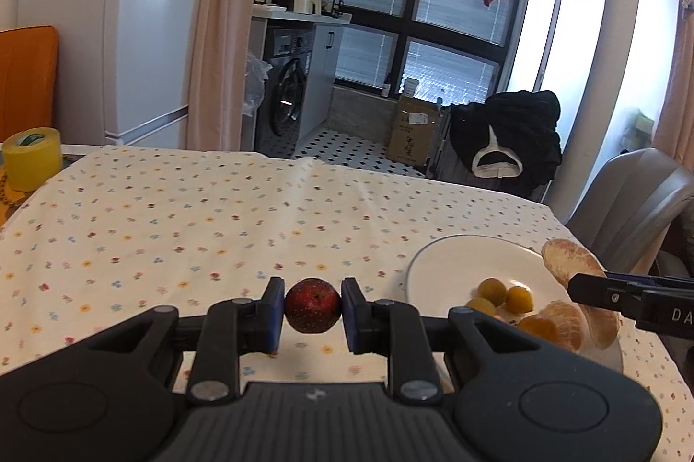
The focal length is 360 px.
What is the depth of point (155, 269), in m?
0.259
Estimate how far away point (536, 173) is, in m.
1.037
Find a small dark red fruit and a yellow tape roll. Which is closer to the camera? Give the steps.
Small dark red fruit: at (312, 311), depth ≈ 12.6 cm
Yellow tape roll: at (32, 158), depth ≈ 30.3 cm
Depths: 12.6 < 30.3
Answer: small dark red fruit
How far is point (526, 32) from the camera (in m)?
1.846
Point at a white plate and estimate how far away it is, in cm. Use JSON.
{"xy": [453, 260], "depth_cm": 29.2}
